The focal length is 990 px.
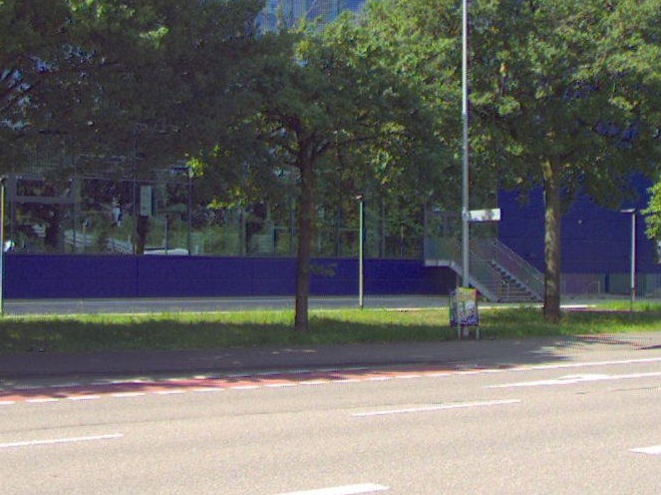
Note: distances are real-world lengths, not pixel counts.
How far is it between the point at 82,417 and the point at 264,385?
4.24 meters

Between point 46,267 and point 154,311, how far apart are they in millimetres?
9675

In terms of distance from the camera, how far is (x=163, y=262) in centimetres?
4058

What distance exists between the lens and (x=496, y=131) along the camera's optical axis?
31.1 m

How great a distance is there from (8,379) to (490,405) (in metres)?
7.37

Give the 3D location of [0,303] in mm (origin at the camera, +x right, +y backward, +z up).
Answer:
(-10663, -30780, -1731)

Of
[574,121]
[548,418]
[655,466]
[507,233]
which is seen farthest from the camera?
[507,233]

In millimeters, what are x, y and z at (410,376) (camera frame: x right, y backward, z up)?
(1208, -16318, -1971)

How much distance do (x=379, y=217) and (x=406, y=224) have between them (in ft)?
5.82

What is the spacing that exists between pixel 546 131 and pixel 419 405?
2105 cm

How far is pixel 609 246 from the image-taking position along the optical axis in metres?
58.8

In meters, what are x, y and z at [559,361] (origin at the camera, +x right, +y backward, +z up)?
(4.06, -19.29, -2.01)

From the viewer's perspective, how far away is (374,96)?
83.4 feet

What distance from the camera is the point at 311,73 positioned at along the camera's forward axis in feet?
78.4

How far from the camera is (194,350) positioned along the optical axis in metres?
20.1

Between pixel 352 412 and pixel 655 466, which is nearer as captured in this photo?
pixel 655 466

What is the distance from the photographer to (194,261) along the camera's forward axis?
41574mm

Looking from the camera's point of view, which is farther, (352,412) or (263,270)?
(263,270)

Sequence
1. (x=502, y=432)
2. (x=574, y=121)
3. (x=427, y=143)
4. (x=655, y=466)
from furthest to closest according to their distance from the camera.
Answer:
(x=574, y=121) → (x=427, y=143) → (x=502, y=432) → (x=655, y=466)

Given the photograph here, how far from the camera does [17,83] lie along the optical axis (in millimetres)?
23923

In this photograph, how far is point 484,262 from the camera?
4672 centimetres

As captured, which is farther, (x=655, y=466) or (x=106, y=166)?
(x=106, y=166)

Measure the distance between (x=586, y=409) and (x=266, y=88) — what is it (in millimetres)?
13437
